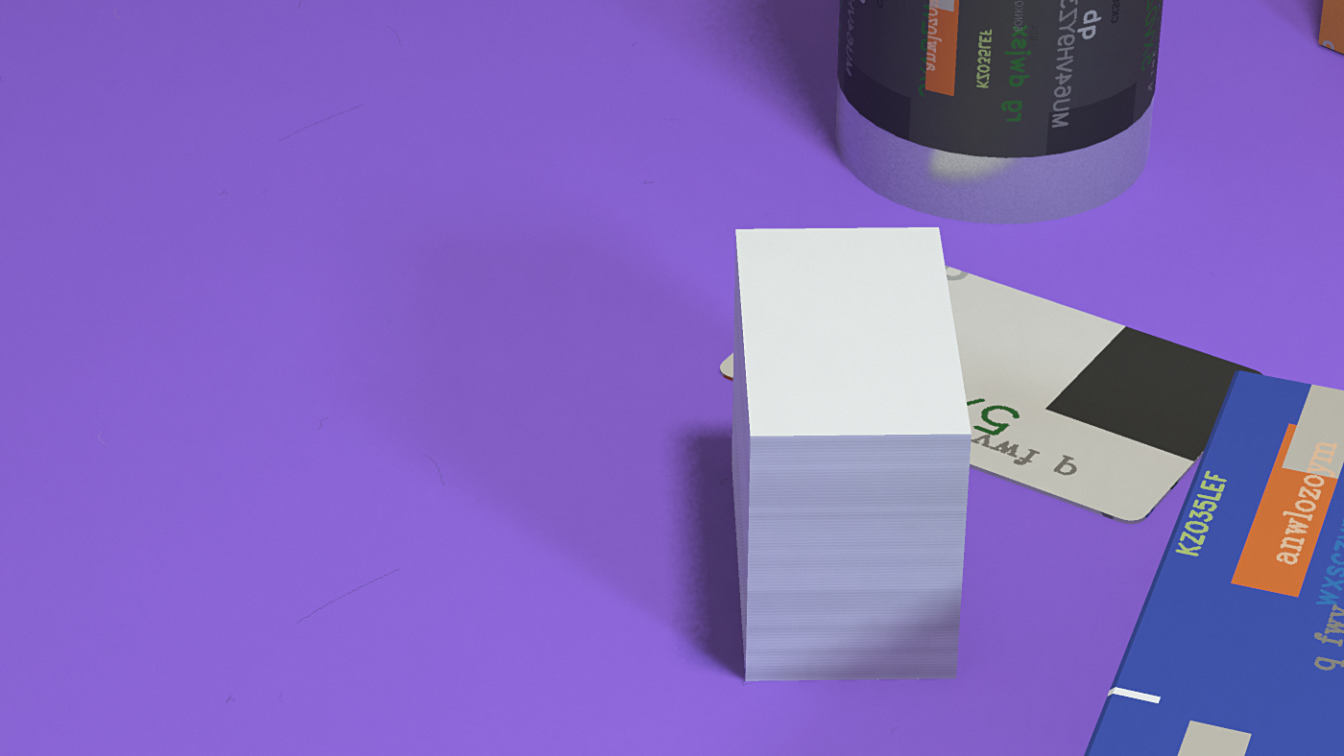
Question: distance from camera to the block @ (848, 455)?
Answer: 0.566 m

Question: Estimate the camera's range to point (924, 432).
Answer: 0.565 m

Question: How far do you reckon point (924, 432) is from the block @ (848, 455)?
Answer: 0.012 m

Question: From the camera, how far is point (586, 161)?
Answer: 0.725 m

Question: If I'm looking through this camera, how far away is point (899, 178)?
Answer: 0.709 m

